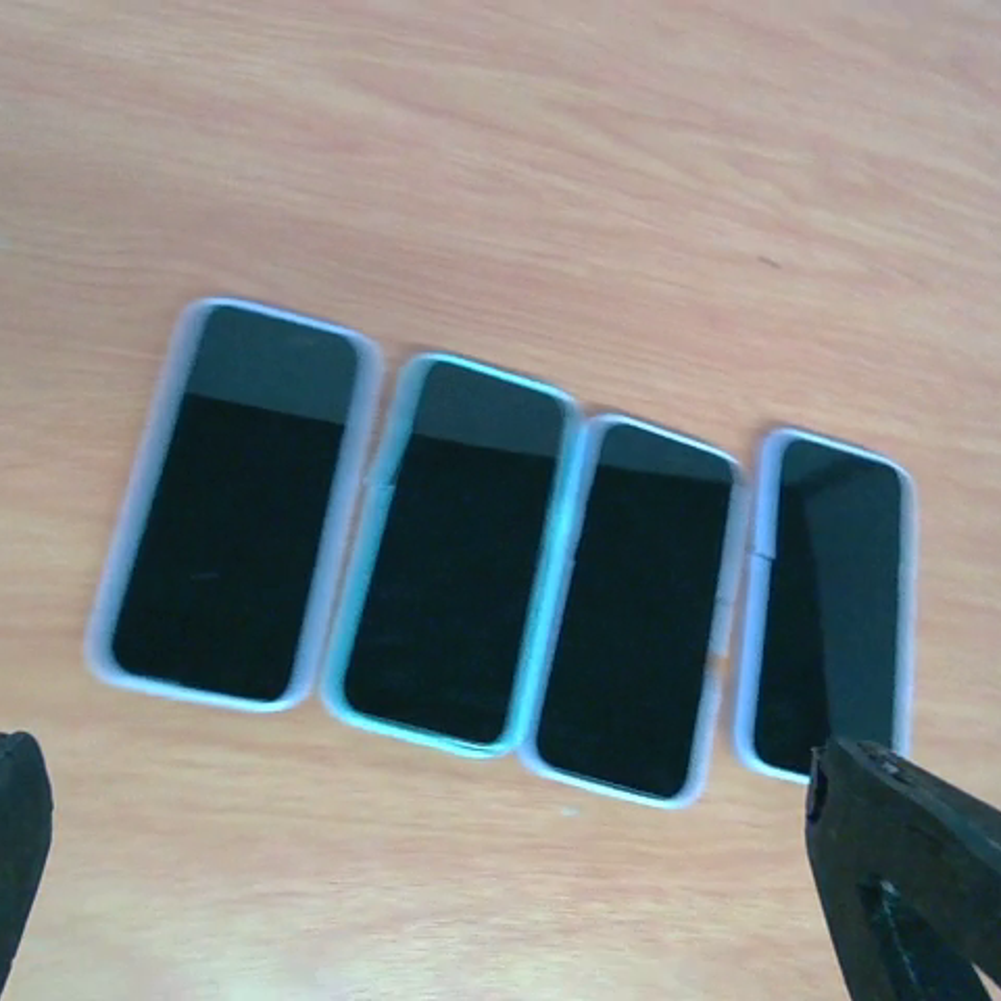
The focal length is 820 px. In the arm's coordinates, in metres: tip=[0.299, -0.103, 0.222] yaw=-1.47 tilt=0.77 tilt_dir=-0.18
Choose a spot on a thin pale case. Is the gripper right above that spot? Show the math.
Thin pale case: at (278, 320)
Going straight down, the gripper lands at: (273, 743)
Offset right in the image ≈ -0.010 m
Offset up in the image ≈ 0.163 m
Image right, in the arm's axes = (cos(yaw), sin(yaw)) = (cos(-1.47), sin(-1.47)) = (0.101, -0.995)
Image up, in the arm's axes = (-sin(yaw), cos(yaw)) = (0.995, 0.101)
Move = offset right · image right + offset up · image up = -0.010 · (0.101, -0.995) + 0.163 · (0.995, 0.101) = (0.161, 0.026) m
New position = tip + move = (0.299, -0.103) + (0.161, 0.026) = (0.460, -0.077) m
Distance to move = √(0.161² + 0.026²) = 0.163 m
Lined up (within 0.02 m)? 0.163 ≥ 0.02, so no
